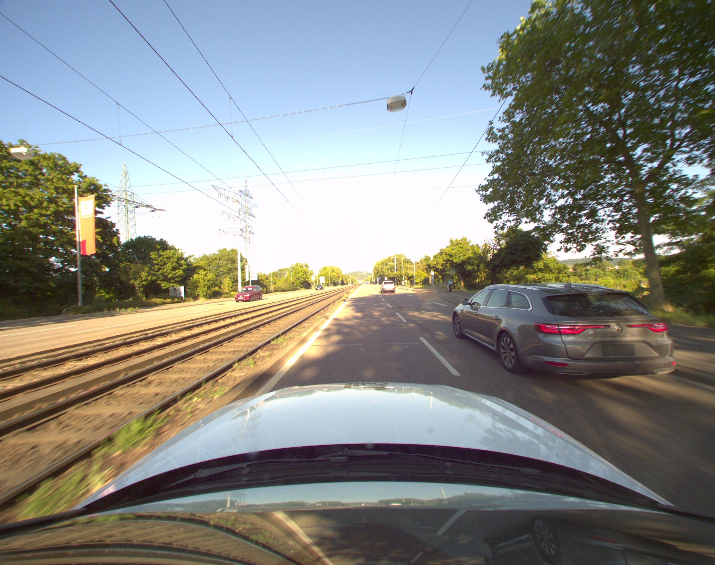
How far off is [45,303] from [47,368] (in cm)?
2585

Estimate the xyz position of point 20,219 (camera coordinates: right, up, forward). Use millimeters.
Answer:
(-27331, 4821, 21359)

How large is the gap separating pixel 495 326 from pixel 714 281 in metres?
20.7

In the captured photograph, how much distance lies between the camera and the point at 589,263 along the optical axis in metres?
11.1

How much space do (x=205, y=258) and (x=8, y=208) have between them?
33835 mm

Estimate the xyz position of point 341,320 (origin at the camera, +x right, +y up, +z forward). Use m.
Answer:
(-0.87, -1.64, 11.27)

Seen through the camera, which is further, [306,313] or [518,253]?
[518,253]

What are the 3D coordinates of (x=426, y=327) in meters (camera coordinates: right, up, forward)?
(2.15, -1.57, 9.07)

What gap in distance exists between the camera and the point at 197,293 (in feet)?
115

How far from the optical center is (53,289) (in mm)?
22946

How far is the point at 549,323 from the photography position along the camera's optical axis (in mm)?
3535

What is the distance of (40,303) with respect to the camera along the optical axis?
73.6ft

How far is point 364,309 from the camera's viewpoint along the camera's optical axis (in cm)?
1531

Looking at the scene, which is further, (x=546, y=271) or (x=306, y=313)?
(x=546, y=271)

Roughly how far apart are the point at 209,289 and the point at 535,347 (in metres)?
40.8

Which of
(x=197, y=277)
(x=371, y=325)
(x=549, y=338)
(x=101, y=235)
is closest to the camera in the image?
(x=549, y=338)

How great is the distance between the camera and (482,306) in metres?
5.92

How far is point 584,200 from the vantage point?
10.5 metres

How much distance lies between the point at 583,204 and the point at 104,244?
38712 mm

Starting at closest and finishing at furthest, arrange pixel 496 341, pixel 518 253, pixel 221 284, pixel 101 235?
1. pixel 496 341
2. pixel 518 253
3. pixel 101 235
4. pixel 221 284

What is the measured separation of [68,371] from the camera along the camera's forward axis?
5.97 metres

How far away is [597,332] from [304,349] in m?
5.35

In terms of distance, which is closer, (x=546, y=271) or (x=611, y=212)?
(x=611, y=212)
